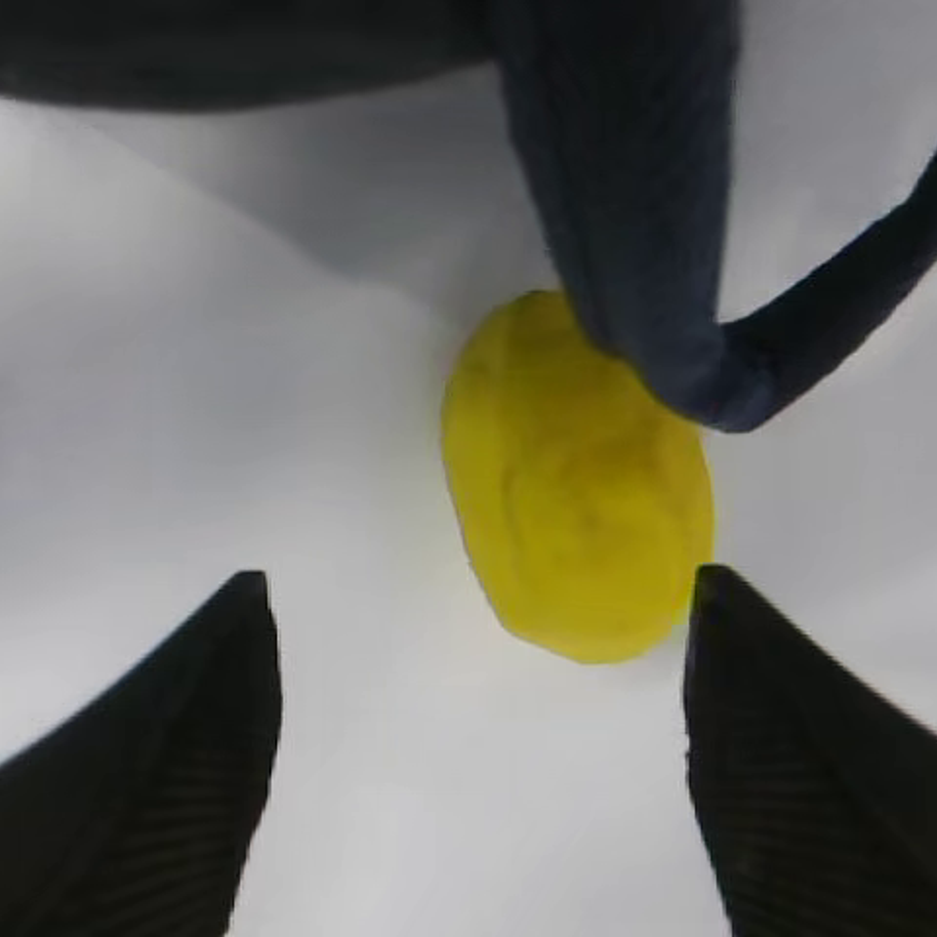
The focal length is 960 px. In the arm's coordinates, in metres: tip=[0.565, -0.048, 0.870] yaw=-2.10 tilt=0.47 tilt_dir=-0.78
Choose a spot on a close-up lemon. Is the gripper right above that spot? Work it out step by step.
Close-up lemon: at (578, 490)
Going straight down, the gripper lands at: (418, 556)
Gap right in the image ≈ 0.026 m
Gap up in the image ≈ 0.015 m
Image right, in the arm's axes = (cos(yaw), sin(yaw)) = (cos(-2.10), sin(-2.10)) = (-0.505, -0.863)
Image up, in the arm's axes = (-sin(yaw), cos(yaw)) = (0.863, -0.505)
Move = gap right × image right + gap up × image up = 0.026 × (-0.505, -0.863) + 0.015 × (0.863, -0.505) = (0.000, -0.030) m
Goal = tip + move = (0.565, -0.048) + (0.000, -0.030) = (0.565, -0.078) m
Distance to move = √(0.000² + (-0.030)²) = 0.030 m
Lined up (within 0.02 m)? 0.030 ≥ 0.02, so no
